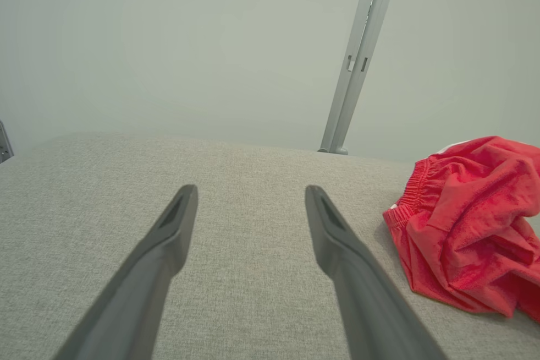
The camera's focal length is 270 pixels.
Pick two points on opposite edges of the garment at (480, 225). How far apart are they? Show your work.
Real span ~ 16.8 cm
Endpoints: (459, 143), (504, 314)
Span in pixels = sqrt((504 - 459)**2 + (314 - 143)**2) = 177 px
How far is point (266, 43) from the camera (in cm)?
67.2
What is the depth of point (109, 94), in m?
0.737
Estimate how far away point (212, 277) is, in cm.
22.5
